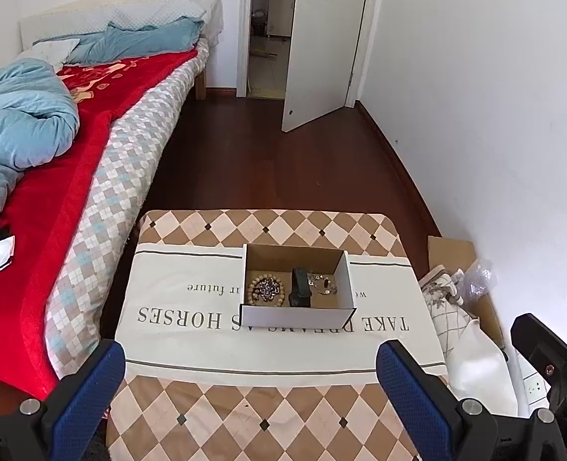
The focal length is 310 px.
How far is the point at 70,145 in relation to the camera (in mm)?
652

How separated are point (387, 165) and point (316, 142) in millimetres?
460

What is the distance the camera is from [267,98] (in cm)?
225.2

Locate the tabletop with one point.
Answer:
(272, 417)

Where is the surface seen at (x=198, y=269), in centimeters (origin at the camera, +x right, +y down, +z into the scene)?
(-15.7, 7.2, 54.9)

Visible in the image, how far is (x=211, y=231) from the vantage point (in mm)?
616

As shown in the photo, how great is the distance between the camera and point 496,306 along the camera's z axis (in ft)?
2.874

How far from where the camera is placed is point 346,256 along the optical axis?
1.724ft

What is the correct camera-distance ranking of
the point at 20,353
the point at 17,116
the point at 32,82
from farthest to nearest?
the point at 32,82 > the point at 17,116 > the point at 20,353

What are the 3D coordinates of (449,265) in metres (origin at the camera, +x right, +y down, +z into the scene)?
(0.588, 0.112, 0.963)

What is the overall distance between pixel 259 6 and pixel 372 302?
16.209 ft

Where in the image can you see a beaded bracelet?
(264, 288)

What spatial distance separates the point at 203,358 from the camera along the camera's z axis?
432 millimetres

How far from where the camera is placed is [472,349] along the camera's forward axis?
76.2cm

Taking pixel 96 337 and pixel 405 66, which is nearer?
pixel 96 337

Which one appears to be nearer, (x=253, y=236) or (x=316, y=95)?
(x=253, y=236)

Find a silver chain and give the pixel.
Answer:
(322, 284)

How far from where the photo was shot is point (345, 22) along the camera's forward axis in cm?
166.5

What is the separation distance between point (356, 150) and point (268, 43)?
301.7 centimetres

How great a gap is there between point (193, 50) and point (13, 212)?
4.603ft

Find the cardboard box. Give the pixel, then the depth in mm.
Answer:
(297, 310), 449 mm
